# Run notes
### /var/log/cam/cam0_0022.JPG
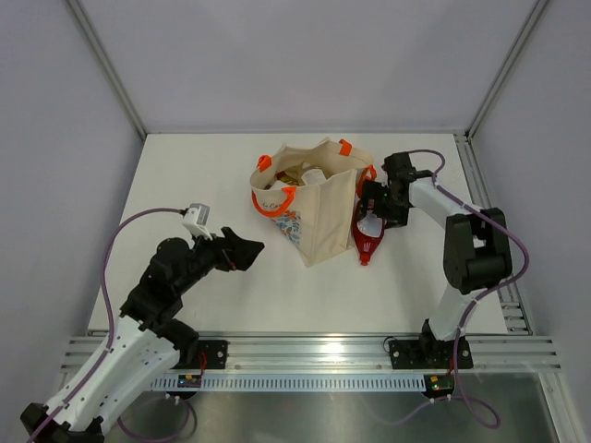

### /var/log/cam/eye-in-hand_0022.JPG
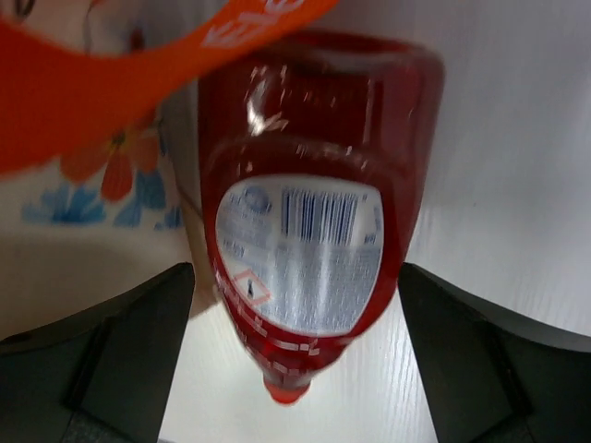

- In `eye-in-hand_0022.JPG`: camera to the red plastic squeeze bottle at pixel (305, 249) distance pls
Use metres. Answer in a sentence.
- The estimated depth of the red plastic squeeze bottle at pixel (305, 249) from the camera is 0.141m.
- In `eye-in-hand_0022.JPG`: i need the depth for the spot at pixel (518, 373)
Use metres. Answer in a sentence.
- The picture puts the spot at pixel (518, 373) at a depth of 0.070m.
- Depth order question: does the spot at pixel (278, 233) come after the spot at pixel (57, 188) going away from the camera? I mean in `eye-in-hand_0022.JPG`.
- Yes.
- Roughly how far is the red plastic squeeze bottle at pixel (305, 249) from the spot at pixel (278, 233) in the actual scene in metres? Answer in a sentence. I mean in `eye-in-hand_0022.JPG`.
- The segment joining the red plastic squeeze bottle at pixel (305, 249) and the spot at pixel (278, 233) has a length of 0.012m.
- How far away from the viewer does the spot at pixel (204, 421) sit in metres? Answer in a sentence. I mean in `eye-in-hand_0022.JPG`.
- The z-distance from the camera to the spot at pixel (204, 421) is 0.340m.
